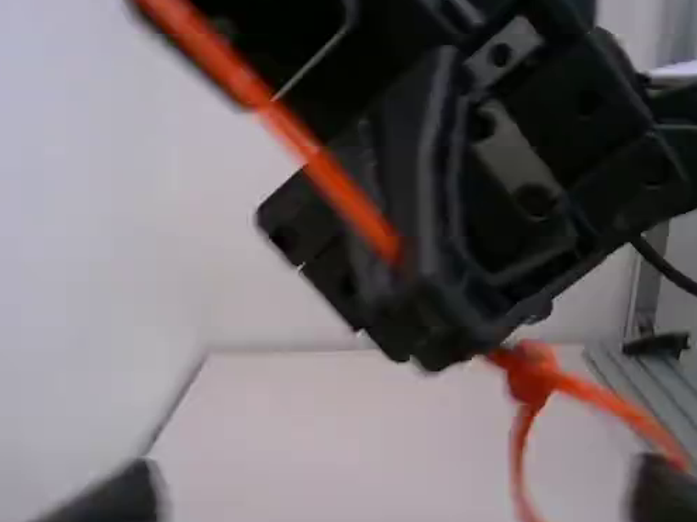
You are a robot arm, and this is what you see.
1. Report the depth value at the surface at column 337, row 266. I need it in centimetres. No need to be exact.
approximately 16cm
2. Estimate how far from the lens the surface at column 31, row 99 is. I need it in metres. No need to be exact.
approximately 0.62m
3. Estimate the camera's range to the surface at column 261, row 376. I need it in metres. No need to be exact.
approximately 0.95m
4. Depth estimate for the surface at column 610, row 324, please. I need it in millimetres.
approximately 975mm
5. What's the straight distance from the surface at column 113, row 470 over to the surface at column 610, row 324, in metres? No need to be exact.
approximately 0.84m
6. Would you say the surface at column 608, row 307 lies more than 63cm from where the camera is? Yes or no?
yes
